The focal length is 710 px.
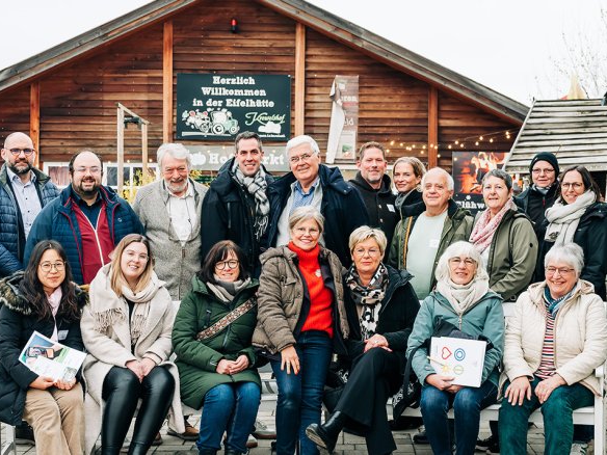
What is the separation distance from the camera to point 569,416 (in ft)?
12.3

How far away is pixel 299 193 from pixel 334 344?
3.51 ft

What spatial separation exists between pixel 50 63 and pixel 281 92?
154 inches

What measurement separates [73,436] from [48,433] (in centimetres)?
16

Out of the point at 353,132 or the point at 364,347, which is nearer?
the point at 364,347

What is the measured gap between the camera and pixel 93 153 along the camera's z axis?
15.2 feet

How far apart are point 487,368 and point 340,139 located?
8777mm

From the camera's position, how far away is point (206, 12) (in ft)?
41.3

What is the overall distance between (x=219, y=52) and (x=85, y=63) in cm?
236

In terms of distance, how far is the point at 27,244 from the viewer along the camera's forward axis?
14.6 feet

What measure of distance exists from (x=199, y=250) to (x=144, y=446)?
4.59 feet

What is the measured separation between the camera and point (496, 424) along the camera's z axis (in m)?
4.44

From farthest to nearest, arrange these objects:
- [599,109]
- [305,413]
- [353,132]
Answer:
[353,132]
[599,109]
[305,413]

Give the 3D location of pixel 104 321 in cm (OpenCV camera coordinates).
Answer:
(-113, 53, 408)

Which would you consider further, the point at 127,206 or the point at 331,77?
the point at 331,77

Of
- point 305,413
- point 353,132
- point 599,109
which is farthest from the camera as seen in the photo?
point 353,132

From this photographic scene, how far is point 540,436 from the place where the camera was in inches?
189

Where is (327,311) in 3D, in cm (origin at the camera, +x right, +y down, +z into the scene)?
(15, 50, 422)

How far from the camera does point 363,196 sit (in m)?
5.12

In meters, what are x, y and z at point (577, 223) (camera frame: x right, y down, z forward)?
(1.72, -0.02, 4.42)

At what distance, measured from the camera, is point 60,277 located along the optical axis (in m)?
4.03

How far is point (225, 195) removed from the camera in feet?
15.2

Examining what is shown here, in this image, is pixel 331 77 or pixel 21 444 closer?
pixel 21 444
